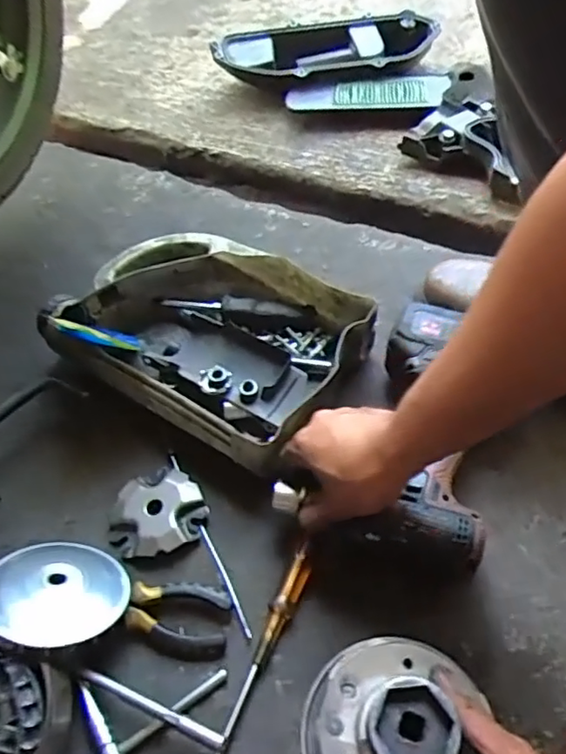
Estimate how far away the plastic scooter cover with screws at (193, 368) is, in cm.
64.3
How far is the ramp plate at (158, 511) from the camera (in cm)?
56.3
